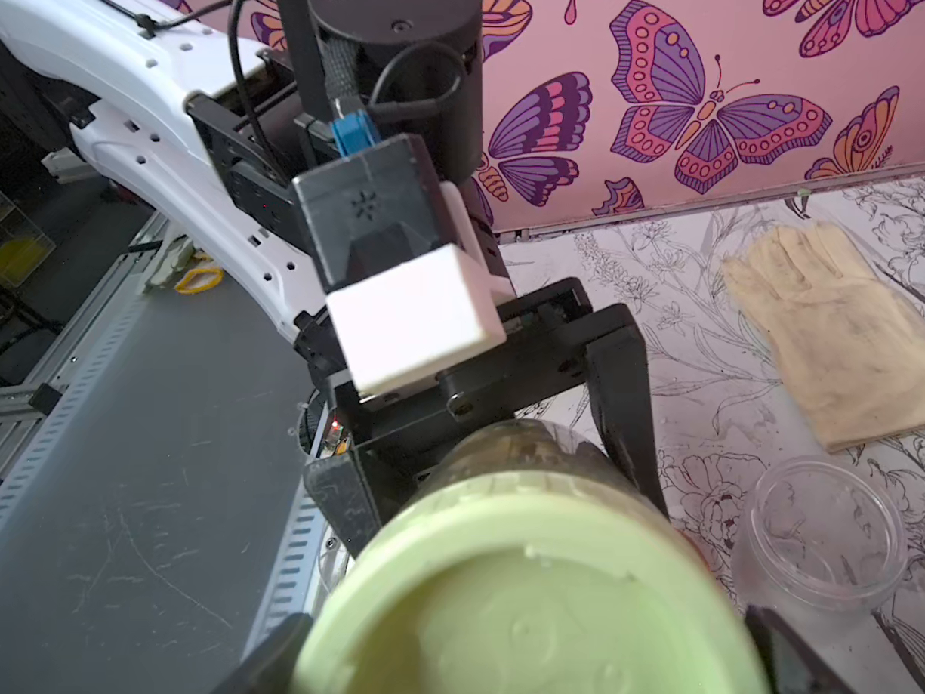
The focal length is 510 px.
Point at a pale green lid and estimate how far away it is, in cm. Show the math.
Position in the image: (528, 666)
Endpoints: (306, 643), (751, 643)
Apparent size = 751 − 306 = 445 px
True size ≈ 6.1 cm
Distance = focal length × true size ÷ apparent size = 510 × 6.1 ÷ 445 = 7.0 cm
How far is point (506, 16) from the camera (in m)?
0.549
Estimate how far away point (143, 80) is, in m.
0.260
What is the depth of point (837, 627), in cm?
34.3
